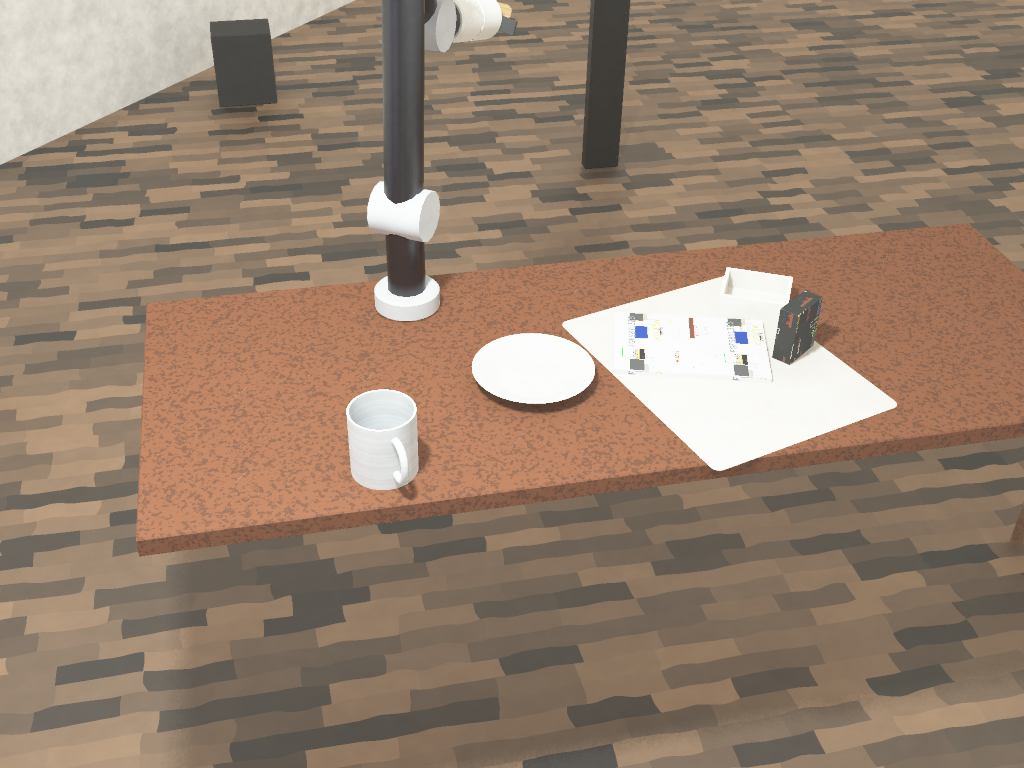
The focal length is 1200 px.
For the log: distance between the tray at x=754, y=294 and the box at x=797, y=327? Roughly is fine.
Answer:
0.2 metres
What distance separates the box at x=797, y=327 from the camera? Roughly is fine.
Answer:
1.8 metres
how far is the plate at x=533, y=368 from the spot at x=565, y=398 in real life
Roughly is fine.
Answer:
0.1 metres
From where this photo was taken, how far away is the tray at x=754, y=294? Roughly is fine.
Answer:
2.0 metres
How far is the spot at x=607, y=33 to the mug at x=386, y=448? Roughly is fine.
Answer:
2.6 metres
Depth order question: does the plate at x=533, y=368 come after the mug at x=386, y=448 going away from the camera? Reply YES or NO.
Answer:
YES
